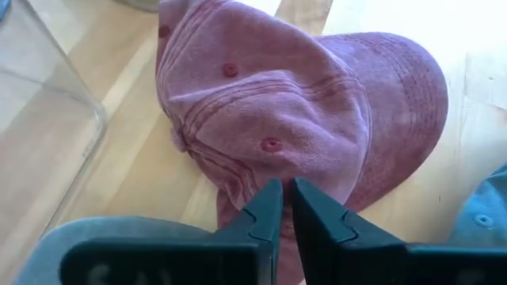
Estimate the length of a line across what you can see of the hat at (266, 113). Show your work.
Real size ≈ 16.5 cm
Endpoints: (165, 113), (446, 113)
Size in pixels = 446 - 165 = 281 px
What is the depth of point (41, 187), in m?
0.168
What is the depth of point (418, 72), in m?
0.153
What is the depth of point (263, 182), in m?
0.111
